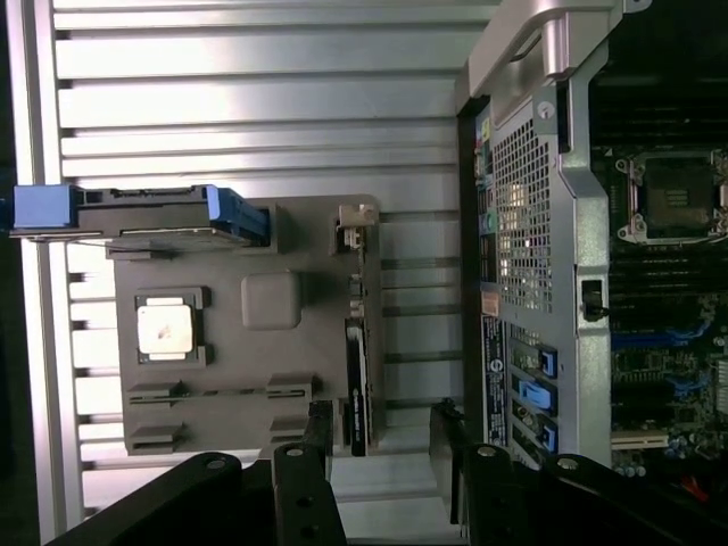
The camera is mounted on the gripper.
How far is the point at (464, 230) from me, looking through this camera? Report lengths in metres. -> approximately 0.362 m
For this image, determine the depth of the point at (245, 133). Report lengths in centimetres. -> approximately 37.4 cm
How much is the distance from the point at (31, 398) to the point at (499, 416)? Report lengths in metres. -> approximately 0.394 m
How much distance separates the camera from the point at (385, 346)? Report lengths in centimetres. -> approximately 38.2 cm
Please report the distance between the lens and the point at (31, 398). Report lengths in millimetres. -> approximately 375 mm
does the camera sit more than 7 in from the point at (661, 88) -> yes
